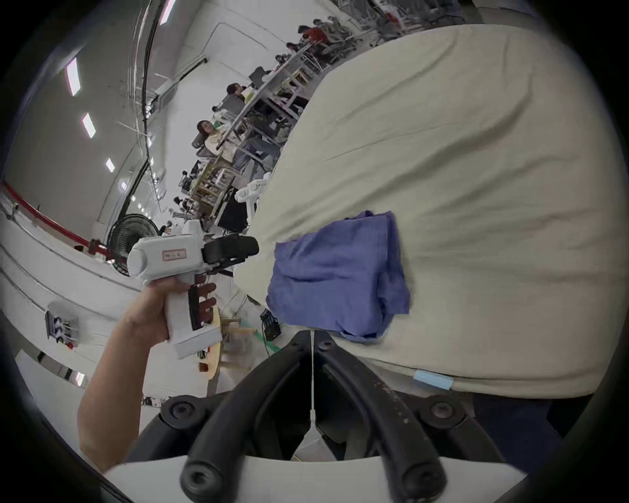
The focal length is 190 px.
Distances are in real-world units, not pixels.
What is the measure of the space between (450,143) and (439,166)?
60 millimetres

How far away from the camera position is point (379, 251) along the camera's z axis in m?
0.251

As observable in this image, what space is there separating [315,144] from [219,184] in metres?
2.783

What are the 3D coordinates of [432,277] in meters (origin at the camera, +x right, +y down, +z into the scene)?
(0.155, 0.033, 0.213)

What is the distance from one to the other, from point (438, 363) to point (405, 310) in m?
0.087

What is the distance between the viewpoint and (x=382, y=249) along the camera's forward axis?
0.251 m

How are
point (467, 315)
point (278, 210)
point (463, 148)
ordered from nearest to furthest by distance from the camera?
point (467, 315), point (463, 148), point (278, 210)

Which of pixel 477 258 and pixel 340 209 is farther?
pixel 340 209

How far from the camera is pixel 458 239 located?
20.0cm

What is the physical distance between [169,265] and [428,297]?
33.8 cm

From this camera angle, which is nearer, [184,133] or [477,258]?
[477,258]

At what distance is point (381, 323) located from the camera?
23.7cm

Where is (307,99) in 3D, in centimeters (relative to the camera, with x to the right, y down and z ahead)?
(-10.4, -216.6, 205.2)

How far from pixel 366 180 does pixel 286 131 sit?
2.550 metres

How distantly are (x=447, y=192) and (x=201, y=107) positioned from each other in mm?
11171

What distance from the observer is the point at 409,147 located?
0.292 metres

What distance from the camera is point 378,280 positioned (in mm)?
248

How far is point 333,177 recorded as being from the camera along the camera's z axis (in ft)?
1.392

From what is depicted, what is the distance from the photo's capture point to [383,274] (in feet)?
0.808

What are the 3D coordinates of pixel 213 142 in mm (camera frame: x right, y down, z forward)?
(-1248, -1355, 1818)

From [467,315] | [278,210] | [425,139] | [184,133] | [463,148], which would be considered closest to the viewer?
[467,315]

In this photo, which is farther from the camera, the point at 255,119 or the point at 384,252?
the point at 255,119

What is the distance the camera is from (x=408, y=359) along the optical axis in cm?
20.0
